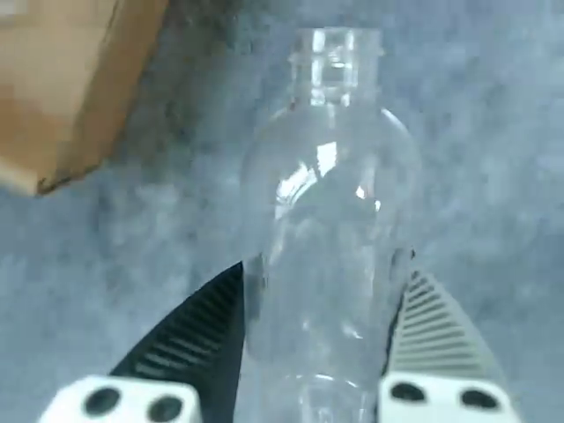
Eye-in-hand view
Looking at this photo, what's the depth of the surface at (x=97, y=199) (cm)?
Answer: 18 cm.
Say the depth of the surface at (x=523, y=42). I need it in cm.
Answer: 14 cm.
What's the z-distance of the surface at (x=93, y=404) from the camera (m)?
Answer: 0.07 m.
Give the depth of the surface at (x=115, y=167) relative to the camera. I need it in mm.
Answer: 171 mm.
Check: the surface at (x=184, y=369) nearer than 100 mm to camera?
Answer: Yes.
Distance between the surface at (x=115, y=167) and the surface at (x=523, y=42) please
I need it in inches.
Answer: 7 in.
